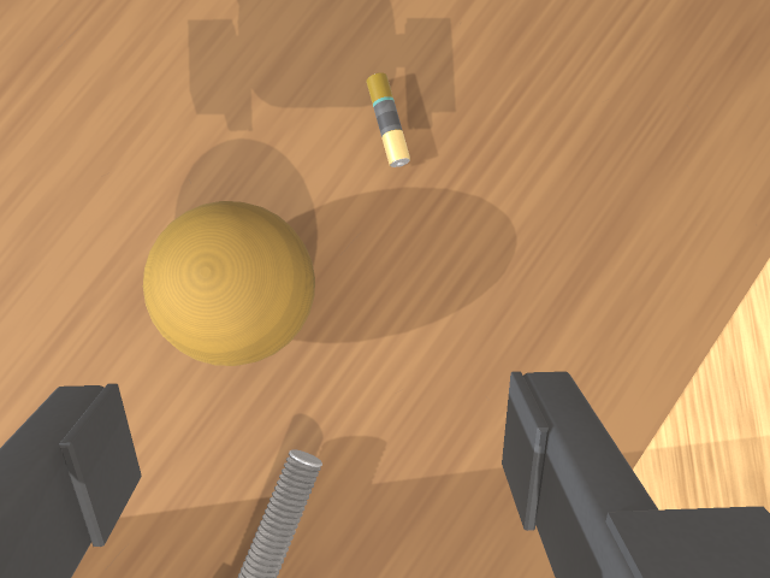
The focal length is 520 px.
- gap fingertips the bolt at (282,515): 14.1 centimeters
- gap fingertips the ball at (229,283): 9.8 centimeters
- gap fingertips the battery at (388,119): 18.2 centimeters
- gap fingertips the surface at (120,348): 18.4 centimeters
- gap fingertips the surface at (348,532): 16.2 centimeters
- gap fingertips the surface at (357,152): 18.3 centimeters
